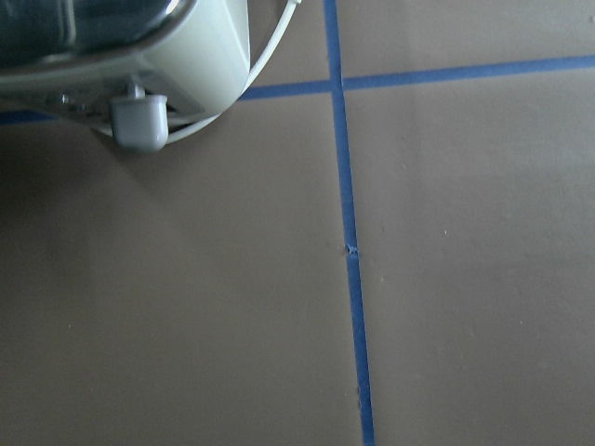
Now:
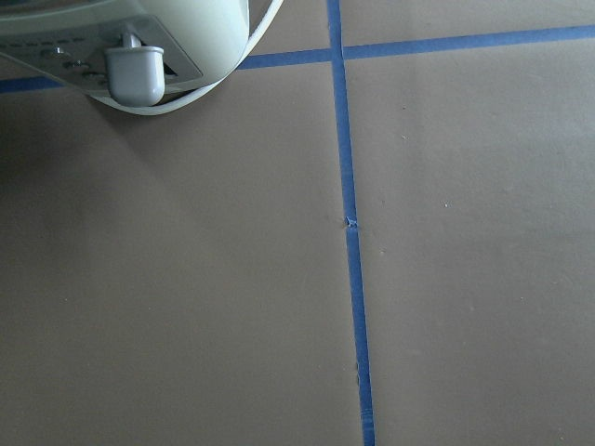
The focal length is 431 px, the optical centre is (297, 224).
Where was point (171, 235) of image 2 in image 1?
[174, 263]
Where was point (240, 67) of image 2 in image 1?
[241, 98]
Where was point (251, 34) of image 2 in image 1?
[251, 69]
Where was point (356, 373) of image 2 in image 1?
[357, 398]
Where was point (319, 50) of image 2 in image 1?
[319, 81]
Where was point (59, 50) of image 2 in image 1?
[65, 99]
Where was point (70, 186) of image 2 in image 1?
[74, 215]
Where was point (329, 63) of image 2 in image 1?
[329, 94]
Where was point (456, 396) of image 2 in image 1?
[457, 420]
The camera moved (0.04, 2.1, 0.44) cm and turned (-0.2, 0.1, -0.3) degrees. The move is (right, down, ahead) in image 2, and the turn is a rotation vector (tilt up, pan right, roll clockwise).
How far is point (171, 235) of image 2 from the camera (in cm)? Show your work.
In image 1: (174, 263)
Lens distortion: small
With the camera's turn undone = (174, 263) rotated by (0.2, -0.1, 0.3) degrees = (173, 261)
Shift in y = 261 - 235 = 26 px
Pixels from centre = 261 - 224 = 37 px
Depth = (focal length * move down - pixels from centre * move ahead) / shift = (431 * 2.1 - 37 * 0.44) / 26 = (905.1 - 16.28) / 26 = 888.82 / 26 = 34.2 cm
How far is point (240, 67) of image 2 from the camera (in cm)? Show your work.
In image 1: (241, 98)
Lens distortion: small
With the camera's turn undone = (241, 98) rotated by (0.2, -0.1, 0.3) degrees = (241, 96)
Shift in y = 96 - 67 = 29 px
Pixels from centre = 96 - 224 = -128 px
Depth = (focal length * move down - pixels from centre * move ahead) / shift = (431 * 2.1 - (-128) * 0.44) / 29 = (905.1 - (-56.32)) / 29 = 961.42 / 29 = 33.2 cm
